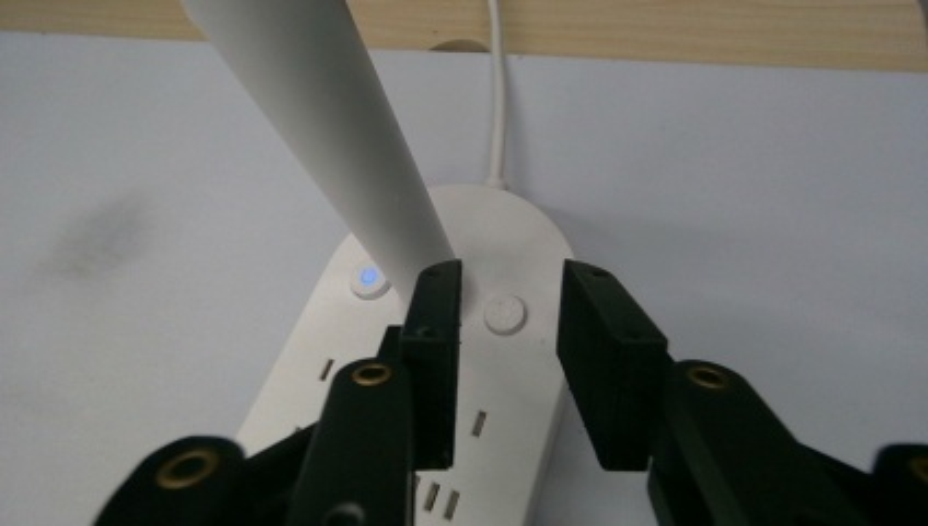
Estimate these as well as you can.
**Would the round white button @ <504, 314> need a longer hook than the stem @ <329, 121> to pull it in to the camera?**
yes

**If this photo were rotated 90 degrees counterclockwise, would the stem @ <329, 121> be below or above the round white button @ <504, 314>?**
below

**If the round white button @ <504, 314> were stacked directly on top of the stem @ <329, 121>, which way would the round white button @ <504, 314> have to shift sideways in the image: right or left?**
left

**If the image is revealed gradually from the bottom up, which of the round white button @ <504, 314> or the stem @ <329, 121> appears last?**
the stem

